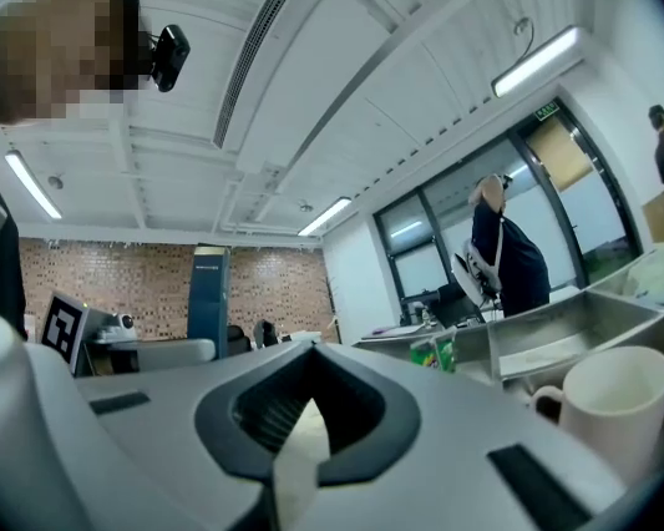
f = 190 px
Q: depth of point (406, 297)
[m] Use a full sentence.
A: Point (406, 297) lies at roughly 3.17 m from the camera.
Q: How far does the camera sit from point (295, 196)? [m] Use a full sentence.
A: Looking through the camera, point (295, 196) is about 2.97 m away.
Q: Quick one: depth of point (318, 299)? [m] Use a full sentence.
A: Point (318, 299) lies at roughly 4.16 m from the camera.
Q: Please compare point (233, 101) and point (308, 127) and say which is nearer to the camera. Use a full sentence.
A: Comparing point (233, 101) and point (308, 127), the smaller distance from the camera belongs to point (233, 101).
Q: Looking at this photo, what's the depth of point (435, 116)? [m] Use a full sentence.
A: The image puts point (435, 116) at a depth of 1.85 m.
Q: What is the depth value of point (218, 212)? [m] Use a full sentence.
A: Measured from the camera, point (218, 212) is 2.53 m away.
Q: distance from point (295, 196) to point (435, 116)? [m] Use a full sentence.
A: distance from point (295, 196) to point (435, 116) is roughly 2.39 m
